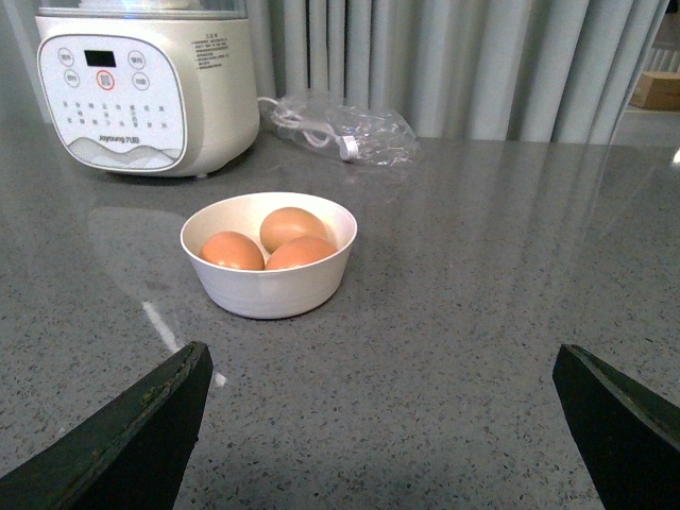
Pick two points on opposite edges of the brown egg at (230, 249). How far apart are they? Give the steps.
Real size ≈ 3.9 cm
Opposite edges: (204, 244), (261, 255)
Size in pixels = √((261 − 204)² + (255 − 244)²) = 58 px
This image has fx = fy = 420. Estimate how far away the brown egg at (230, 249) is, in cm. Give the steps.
Depth = focal length × real size / size in pixels = 420 × 3.9 / 58 = 28.2 cm
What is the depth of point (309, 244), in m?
0.277
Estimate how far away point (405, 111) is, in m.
0.708
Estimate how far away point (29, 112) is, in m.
0.727
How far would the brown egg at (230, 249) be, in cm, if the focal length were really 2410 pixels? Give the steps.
Depth = focal length × real size / size in pixels = 2410 × 3.9 / 58 = 162.1 cm
